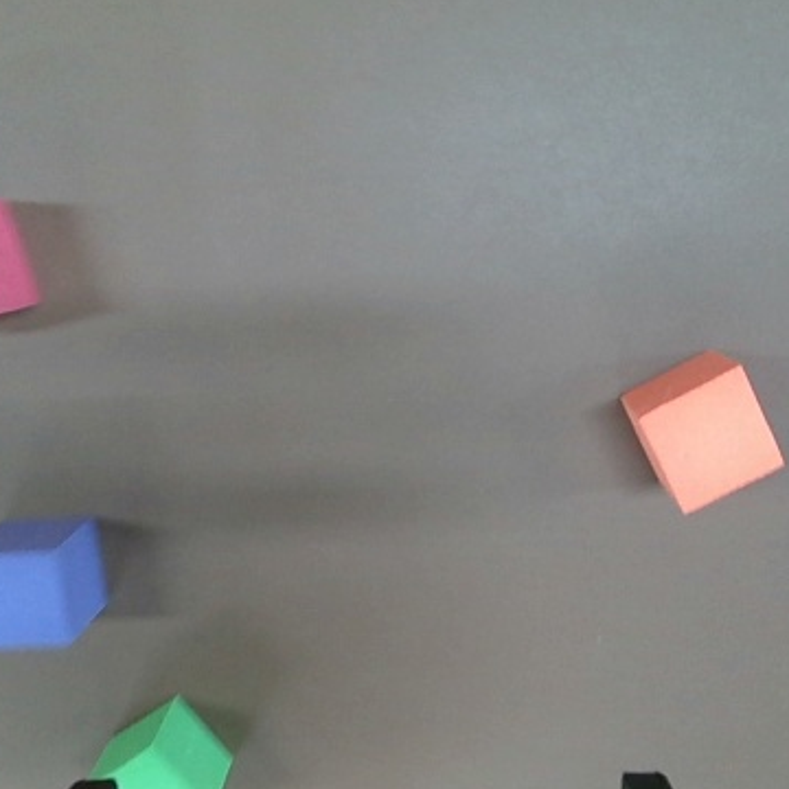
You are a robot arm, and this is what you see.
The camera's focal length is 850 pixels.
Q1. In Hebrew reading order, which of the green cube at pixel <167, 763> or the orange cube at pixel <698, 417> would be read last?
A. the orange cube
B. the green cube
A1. B

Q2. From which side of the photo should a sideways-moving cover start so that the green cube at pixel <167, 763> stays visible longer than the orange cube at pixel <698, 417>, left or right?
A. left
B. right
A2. B

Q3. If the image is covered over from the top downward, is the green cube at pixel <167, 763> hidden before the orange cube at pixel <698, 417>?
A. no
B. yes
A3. A

